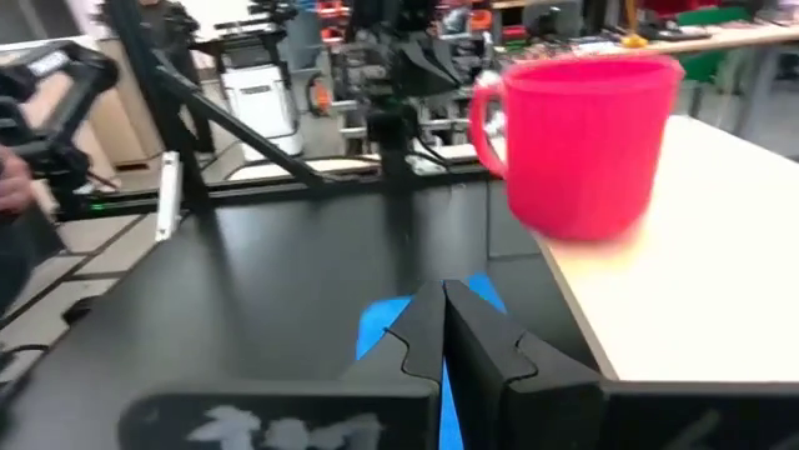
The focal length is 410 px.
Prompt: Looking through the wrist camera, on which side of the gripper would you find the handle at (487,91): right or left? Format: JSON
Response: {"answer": "right"}

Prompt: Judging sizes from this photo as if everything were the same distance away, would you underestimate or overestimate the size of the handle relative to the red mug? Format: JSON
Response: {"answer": "underestimate"}

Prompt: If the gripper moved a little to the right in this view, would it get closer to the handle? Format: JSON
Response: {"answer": "yes"}

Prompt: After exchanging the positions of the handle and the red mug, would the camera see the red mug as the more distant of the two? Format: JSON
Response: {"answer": "yes"}

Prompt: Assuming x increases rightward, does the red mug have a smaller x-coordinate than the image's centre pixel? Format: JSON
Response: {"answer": "no"}

